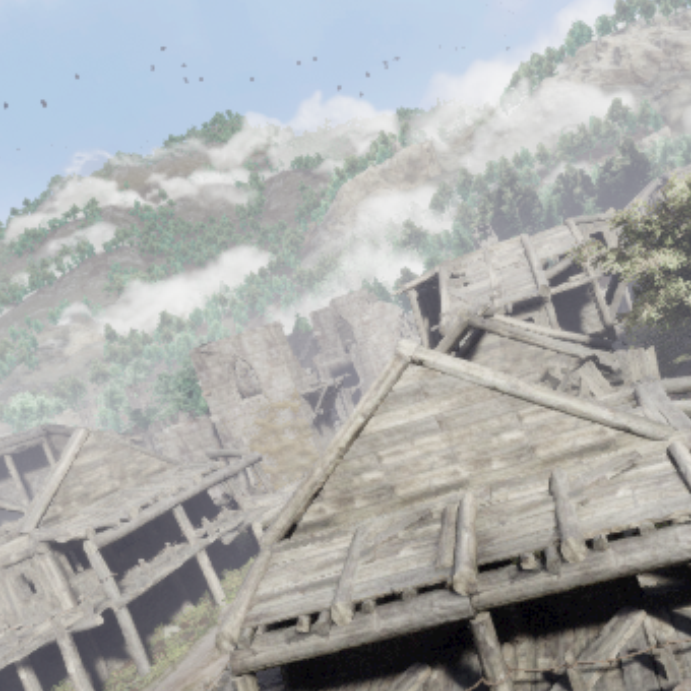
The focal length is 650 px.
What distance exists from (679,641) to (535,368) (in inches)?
646

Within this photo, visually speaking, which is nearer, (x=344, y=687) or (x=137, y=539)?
(x=344, y=687)

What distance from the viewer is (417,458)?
12965 millimetres

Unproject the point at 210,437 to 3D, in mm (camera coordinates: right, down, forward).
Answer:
(-8869, 6608, 47120)

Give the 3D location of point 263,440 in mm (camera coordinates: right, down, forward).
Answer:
(-5090, 6500, 44843)

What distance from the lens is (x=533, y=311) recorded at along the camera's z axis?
28.7m

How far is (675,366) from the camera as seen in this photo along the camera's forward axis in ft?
98.2

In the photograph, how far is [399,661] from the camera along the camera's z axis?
1301cm

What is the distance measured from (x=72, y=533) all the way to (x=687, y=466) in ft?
71.0

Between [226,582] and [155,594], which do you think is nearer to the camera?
[155,594]

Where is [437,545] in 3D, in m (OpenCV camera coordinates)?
(1.73, 3.66, 11.51)

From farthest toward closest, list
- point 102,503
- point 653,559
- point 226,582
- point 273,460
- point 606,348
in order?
1. point 273,460
2. point 226,582
3. point 102,503
4. point 606,348
5. point 653,559

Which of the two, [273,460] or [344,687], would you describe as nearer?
[344,687]

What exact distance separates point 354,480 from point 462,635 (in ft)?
12.4

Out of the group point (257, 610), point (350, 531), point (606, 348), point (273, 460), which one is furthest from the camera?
point (273, 460)

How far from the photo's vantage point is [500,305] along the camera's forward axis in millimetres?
28324

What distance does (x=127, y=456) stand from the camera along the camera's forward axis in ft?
102

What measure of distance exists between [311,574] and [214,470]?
68.7 feet

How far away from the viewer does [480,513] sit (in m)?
12.0

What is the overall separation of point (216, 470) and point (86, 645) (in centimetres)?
948

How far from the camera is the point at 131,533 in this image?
26449 mm

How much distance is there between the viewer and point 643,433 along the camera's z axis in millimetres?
11473

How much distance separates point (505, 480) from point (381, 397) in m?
2.96
